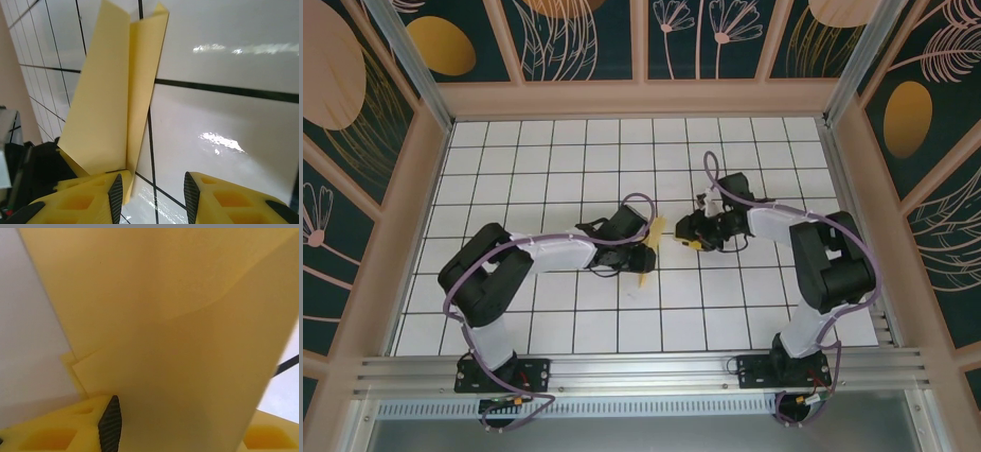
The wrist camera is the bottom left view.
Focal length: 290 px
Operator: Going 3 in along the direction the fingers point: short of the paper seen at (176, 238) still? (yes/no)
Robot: no
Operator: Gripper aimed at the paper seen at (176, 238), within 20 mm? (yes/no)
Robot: no
